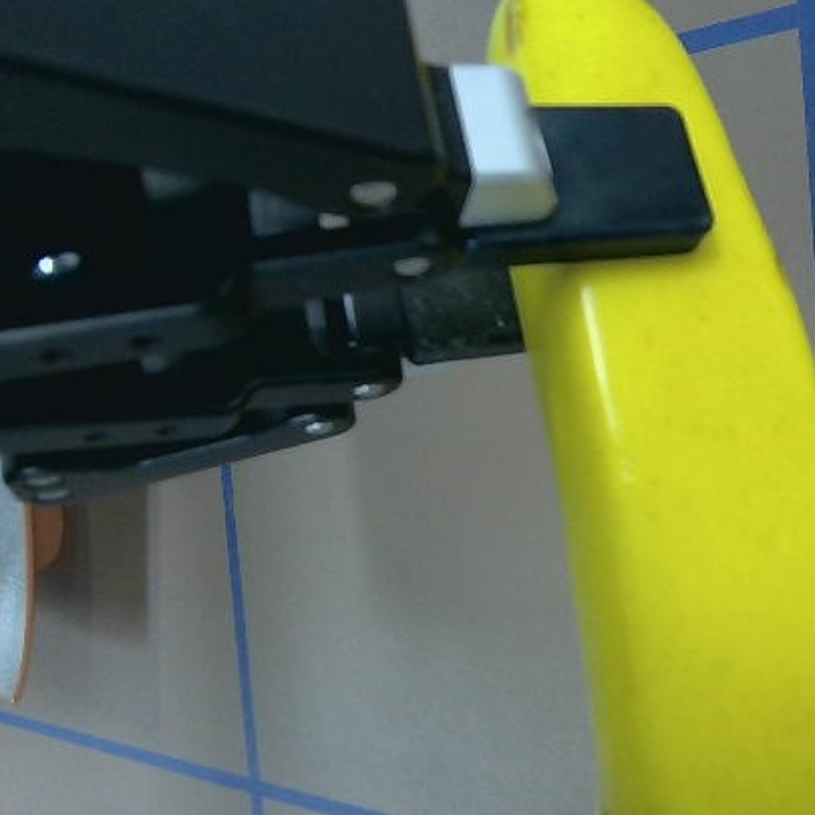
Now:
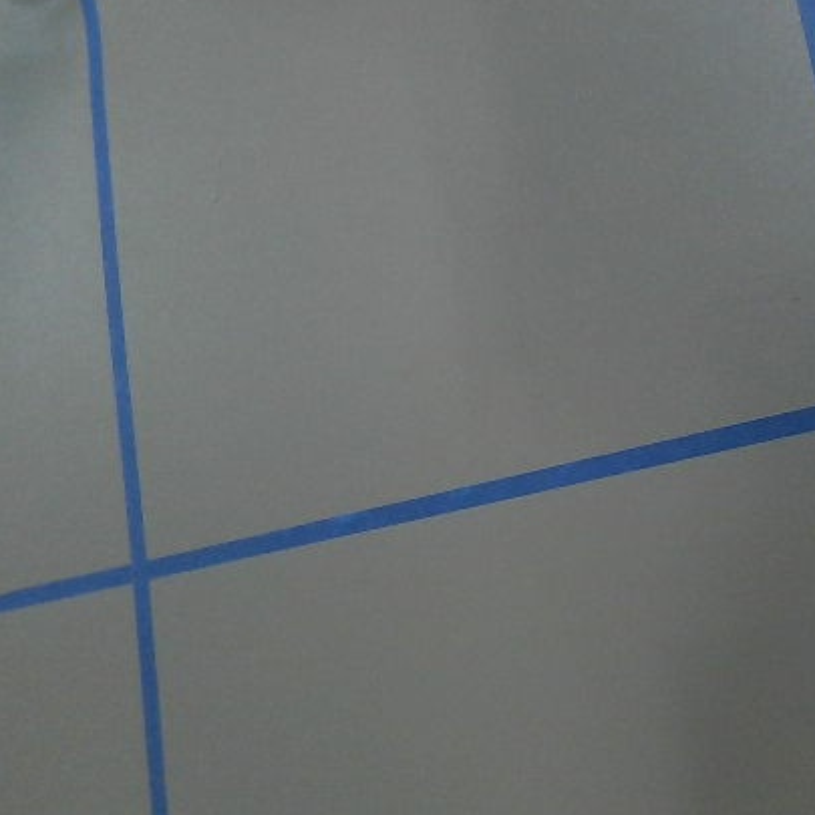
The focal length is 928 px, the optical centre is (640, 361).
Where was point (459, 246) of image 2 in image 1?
out of view
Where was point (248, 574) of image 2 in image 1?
out of view
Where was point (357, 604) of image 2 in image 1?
out of view
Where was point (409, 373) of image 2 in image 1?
out of view
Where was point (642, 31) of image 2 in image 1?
out of view
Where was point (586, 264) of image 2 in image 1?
out of view
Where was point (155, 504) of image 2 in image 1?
out of view
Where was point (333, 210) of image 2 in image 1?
out of view
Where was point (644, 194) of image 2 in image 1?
out of view
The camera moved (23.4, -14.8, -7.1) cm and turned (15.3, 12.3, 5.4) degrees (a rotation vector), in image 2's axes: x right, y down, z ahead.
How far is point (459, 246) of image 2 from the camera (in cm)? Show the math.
In image 1: out of view, so can't triangulate
Estimated depth ~ 45.0 cm
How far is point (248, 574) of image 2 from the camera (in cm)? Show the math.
In image 1: out of view, so can't triangulate
Estimated depth ~ 46.1 cm
